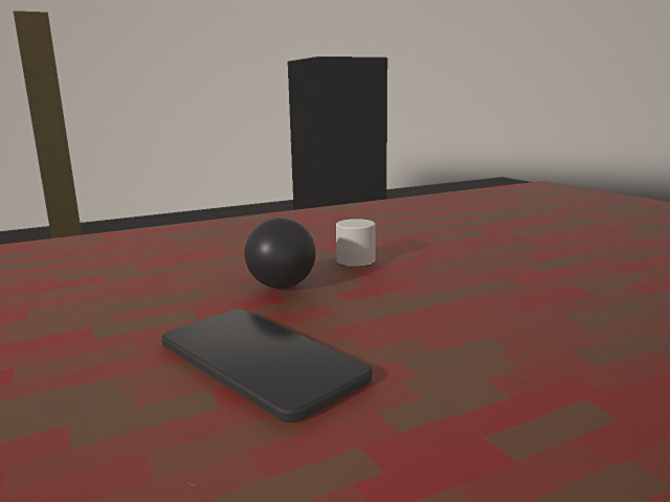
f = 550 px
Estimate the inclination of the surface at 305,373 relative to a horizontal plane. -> 0 degrees
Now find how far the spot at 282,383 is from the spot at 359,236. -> 26.1cm
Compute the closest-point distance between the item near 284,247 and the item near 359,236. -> 5.3cm
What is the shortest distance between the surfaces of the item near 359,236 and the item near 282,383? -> 16.0cm
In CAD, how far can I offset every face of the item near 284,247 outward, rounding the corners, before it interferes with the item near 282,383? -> 5.0cm
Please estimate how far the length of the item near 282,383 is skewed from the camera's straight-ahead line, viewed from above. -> 44 degrees
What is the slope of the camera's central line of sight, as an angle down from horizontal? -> 16 degrees
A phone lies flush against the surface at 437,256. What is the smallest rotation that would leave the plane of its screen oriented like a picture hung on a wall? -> 90 degrees
